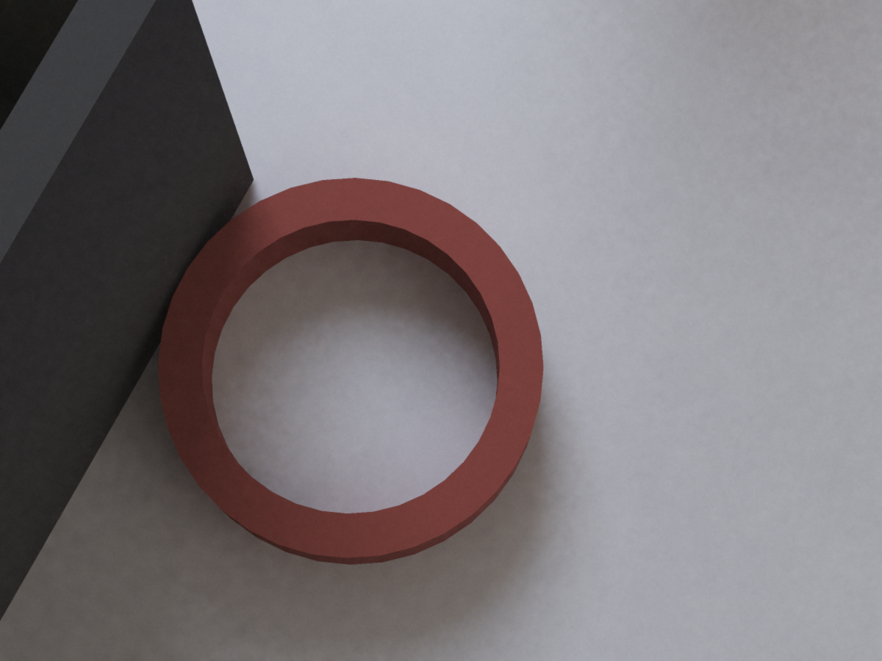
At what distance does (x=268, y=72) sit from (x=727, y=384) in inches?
5.93

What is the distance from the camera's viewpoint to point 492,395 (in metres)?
0.570

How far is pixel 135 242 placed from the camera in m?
0.492

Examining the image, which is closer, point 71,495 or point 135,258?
point 135,258

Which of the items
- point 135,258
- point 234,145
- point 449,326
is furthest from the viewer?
point 449,326

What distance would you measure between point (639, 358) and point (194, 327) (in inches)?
4.67

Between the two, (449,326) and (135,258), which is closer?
(135,258)

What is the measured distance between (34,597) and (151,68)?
0.184 m

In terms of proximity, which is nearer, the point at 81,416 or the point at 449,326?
the point at 81,416

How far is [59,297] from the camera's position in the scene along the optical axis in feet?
1.490

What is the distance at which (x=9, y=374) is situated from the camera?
1.470 feet

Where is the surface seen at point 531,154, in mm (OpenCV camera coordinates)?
(24, -48, 582)

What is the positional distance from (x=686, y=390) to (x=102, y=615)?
0.165 metres

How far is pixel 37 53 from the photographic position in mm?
498

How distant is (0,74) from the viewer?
54.9 cm

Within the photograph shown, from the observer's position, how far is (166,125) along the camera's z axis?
466 millimetres

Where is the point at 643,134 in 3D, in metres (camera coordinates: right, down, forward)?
(0.055, -0.053, 0.583)

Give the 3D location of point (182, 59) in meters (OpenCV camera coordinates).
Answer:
(-0.054, -0.057, 0.451)

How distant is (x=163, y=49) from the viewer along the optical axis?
0.434 metres

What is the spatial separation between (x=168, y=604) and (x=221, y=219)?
0.334 feet

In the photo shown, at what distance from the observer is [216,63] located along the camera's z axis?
1.923 feet

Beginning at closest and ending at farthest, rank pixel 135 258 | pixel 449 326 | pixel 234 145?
1. pixel 135 258
2. pixel 234 145
3. pixel 449 326
